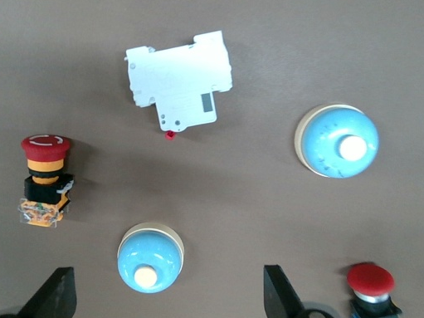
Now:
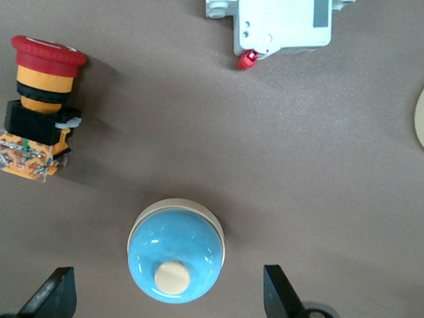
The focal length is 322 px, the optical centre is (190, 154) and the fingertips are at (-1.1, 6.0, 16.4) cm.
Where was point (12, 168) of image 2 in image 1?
[34, 222]
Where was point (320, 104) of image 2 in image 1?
[229, 147]
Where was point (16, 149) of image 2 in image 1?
[34, 209]
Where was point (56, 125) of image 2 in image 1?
[57, 192]
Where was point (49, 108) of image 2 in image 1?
[51, 180]
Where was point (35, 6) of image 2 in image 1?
[33, 111]
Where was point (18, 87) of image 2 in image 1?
[30, 171]
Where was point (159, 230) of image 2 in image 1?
[135, 246]
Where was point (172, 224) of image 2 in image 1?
[142, 242]
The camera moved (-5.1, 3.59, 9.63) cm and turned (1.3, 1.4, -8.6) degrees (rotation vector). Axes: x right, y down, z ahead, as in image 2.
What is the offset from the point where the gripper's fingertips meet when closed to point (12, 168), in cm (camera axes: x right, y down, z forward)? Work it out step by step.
Same point in image 1: (34, 222)
Lens distortion: small
Without the rotation = (34, 222) rotated by (-1.3, -1.4, 8.6) degrees = (14, 205)
Shift in y = 205 - 168 = 37 px
Pixels from centre = 205 - 154 = 51 px
Depth = (focal length * move down - pixels from centre * move ahead) / shift = (322 * 3.59 - 51 * 9.63) / 37 = (1155.98 - 491.13) / 37 = 664.85 / 37 = 18.0 cm
Right of the camera = (x - centre x) * depth / focal length = (12 - 190) * 18.0 / 322 = -10.0 cm
Down from the camera = (y - centre y) * depth / focal length = (168 - 154) * 18.0 / 322 = 0.8 cm
From the fingertips = (right, down, depth) - fingertips = (-10.0, 0.8, 18.0) - (-1.1, 6.0, 16.4) = (-8.9, -5.2, 1.6) cm
Between the fingers? no
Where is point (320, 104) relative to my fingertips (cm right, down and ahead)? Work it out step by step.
Same point in image 1: (229, 147)
Lens distortion: small
Without the rotation = (229, 147) rotated by (-1.3, -1.4, 8.6) degrees = (221, 160)
Shift in x = 221 - 320 = -99 px
Pixels from centre = 221 - 190 = 31 px
Depth = (focal length * move right - pixels from centre * move ahead) / shift = (322 * (-5.1) - 31 * 9.63) / (-99) = (-1642.2 - 298.53) / (-99) = -1940.73 / (-99) = 19.6 cm
Right of the camera = (x - centre x) * depth / focal length = (320 - 190) * 19.6 / 322 = 7.9 cm
Down from the camera = (y - centre y) * depth / focal length = (104 - 154) * 19.6 / 322 = -3.0 cm
From the fingertips = (right, down, depth) - fingertips = (7.9, -3.0, 19.6) - (-1.1, 6.0, 16.4) = (9.0, -9.0, 3.2) cm
Between the fingers? no
